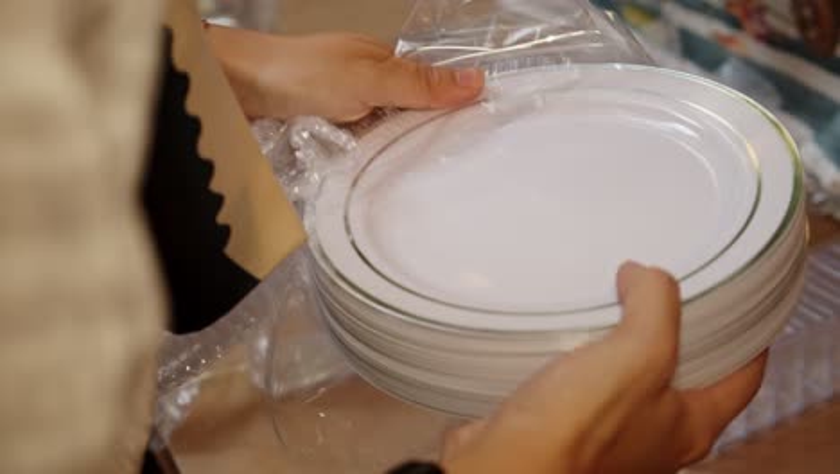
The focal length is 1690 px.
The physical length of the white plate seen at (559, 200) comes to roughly 22.5 cm.
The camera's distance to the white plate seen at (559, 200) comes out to 77.9 cm.
